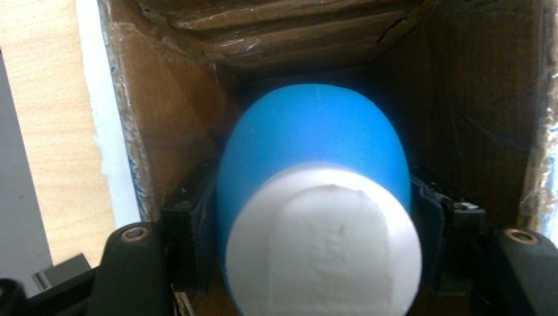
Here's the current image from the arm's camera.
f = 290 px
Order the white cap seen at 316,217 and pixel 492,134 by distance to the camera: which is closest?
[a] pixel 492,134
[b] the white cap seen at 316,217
[b] the white cap seen at 316,217

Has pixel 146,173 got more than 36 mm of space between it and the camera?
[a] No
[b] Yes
[b] Yes

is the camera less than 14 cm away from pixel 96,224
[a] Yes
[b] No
[b] No

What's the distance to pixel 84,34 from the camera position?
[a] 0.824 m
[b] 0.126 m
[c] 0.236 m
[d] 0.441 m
[c] 0.236 m

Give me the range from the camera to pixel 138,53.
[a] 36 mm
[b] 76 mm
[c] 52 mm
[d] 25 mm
[b] 76 mm

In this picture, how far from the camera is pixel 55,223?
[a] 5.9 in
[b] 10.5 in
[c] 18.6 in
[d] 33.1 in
[b] 10.5 in

